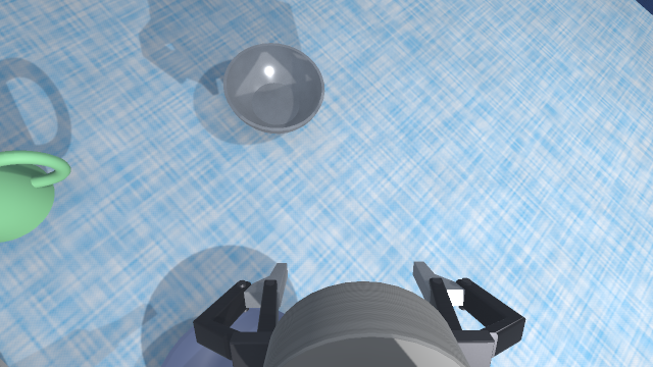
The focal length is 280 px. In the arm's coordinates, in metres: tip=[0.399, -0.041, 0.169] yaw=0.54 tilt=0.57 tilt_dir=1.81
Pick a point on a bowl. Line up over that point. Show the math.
Bowl: at (273, 88)
Where the gripper would land: (321, 263)
Offset right in the image: about -0.055 m
Offset up in the image: about 0.196 m
Image right, in the arm's axes = (cos(yaw), sin(yaw)) = (cos(0.54), sin(0.54)) = (0.858, 0.514)
Image up, in the arm's axes = (-sin(yaw), cos(yaw)) = (-0.514, 0.858)
Move = offset right * image right + offset up * image up = -0.055 * (0.858, 0.514) + 0.196 * (-0.514, 0.858) = (-0.148, 0.140) m
Goal = tip + move = (0.399, -0.041) + (-0.148, 0.140) = (0.251, 0.099) m
Length of the move = sqrt((-0.148)^2 + 0.140^2) = 0.204 m
Lined up before moving (within 0.02 m)? 0.204 >= 0.02, so no
